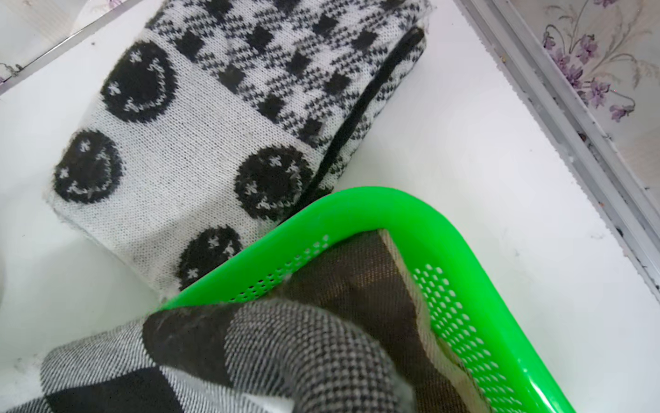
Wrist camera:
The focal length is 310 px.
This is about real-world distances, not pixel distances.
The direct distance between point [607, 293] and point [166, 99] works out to 0.390 meters.
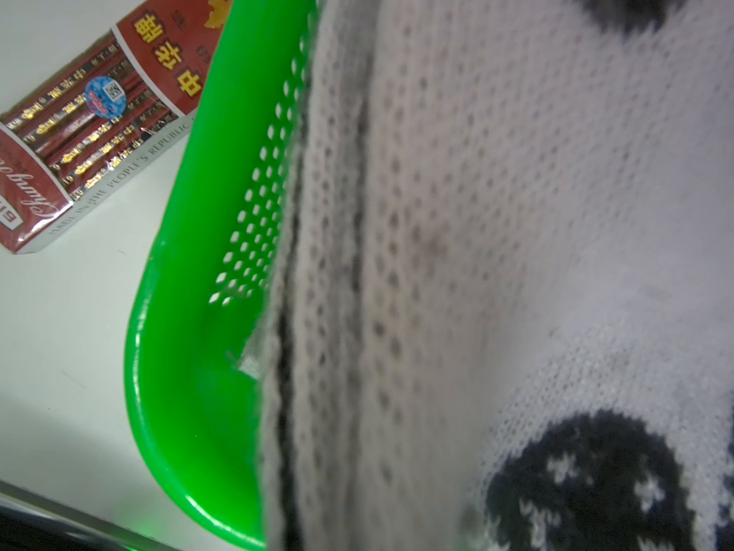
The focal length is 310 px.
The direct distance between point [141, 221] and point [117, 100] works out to 0.057 meters.
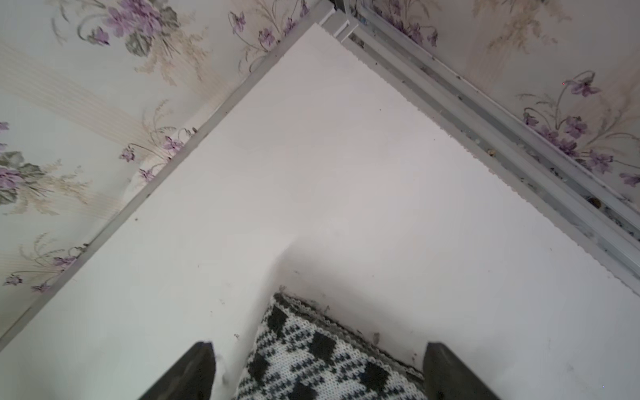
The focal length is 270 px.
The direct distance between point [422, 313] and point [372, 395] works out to 0.080 meters.
